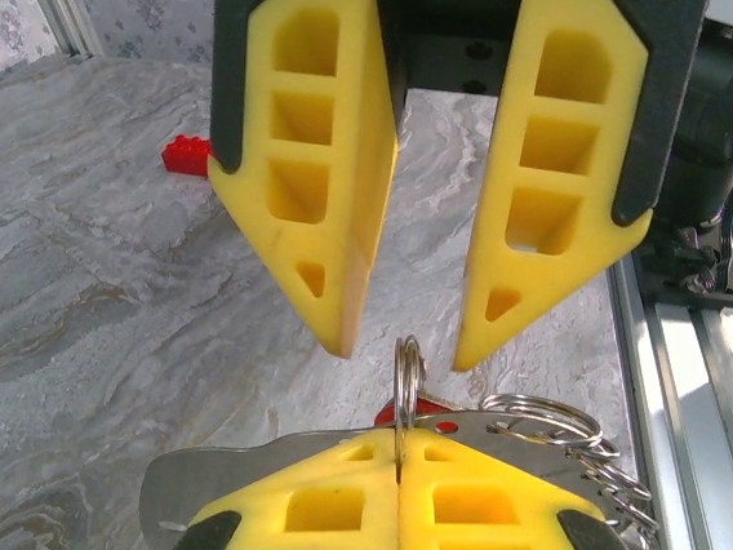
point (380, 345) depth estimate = 323 millimetres
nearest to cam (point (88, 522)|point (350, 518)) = Point (350, 518)
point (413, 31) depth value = 118 millimetres
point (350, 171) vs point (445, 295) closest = Point (350, 171)
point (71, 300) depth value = 365 millimetres
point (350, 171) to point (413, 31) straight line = 55 millimetres
